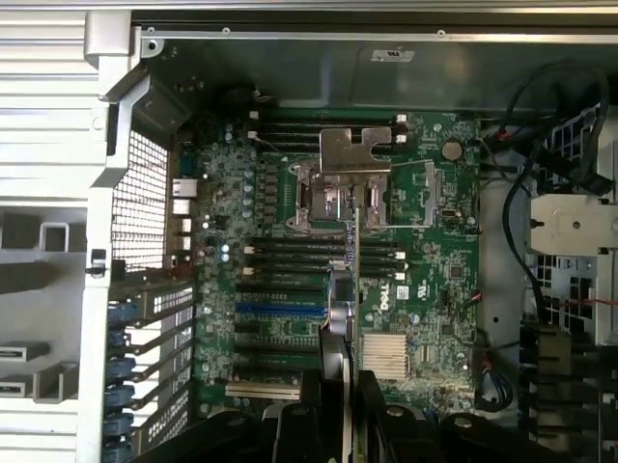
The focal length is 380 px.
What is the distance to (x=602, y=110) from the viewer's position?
0.284 metres

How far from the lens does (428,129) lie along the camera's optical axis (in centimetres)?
38.9

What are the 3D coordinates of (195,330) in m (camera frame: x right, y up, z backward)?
(-0.117, -0.098, -0.393)

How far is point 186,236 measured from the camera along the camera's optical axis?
0.381 meters

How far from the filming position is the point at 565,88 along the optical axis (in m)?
0.315

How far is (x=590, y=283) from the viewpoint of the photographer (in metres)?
0.297

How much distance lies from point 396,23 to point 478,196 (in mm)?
200

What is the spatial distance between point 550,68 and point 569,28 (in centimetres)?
3.9

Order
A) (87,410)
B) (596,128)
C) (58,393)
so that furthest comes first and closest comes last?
(58,393)
(596,128)
(87,410)

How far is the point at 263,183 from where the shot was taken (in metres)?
0.393

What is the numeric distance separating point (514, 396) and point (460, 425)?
343 millimetres

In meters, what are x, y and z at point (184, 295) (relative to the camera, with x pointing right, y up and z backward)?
(-0.119, -0.058, -0.367)

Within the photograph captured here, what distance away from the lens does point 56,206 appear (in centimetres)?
42.2

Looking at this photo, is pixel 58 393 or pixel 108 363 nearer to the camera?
pixel 108 363

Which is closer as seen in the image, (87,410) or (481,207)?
(87,410)

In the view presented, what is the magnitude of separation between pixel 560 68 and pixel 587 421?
0.902 ft

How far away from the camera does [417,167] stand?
0.388 meters
